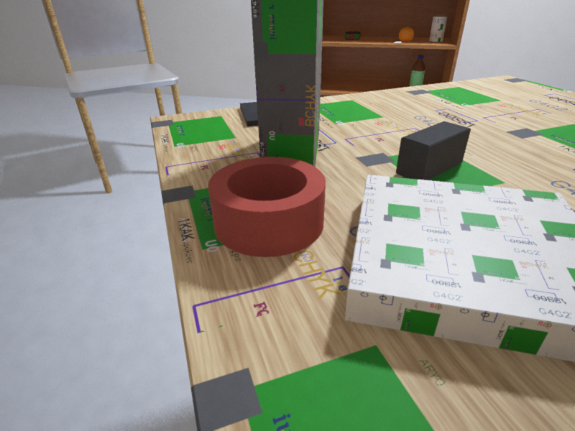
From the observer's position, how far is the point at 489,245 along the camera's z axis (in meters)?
0.29

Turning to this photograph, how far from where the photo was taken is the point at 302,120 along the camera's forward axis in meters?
0.39

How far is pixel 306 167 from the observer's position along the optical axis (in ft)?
1.24

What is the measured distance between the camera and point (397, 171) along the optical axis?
0.46 meters

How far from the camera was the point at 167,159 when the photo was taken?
1.689ft

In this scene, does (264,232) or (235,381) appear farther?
(264,232)

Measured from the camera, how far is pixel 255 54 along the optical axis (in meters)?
0.36

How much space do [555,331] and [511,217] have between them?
0.12 metres

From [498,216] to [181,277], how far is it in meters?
0.28

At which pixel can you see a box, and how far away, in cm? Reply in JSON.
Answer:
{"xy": [466, 264], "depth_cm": 27.2}

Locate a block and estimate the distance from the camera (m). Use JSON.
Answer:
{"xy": [432, 151], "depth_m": 0.425}

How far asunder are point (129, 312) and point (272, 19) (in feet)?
3.25

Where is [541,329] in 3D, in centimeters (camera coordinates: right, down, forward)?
(15.8, 7.1, 23.1)

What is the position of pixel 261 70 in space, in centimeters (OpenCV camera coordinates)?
(-2.6, -14.4, 36.8)

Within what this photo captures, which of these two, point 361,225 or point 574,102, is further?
point 574,102

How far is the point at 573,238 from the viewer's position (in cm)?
29.6

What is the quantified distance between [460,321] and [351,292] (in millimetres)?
72

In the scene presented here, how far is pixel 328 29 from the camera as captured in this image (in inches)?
85.85

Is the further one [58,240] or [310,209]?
[58,240]
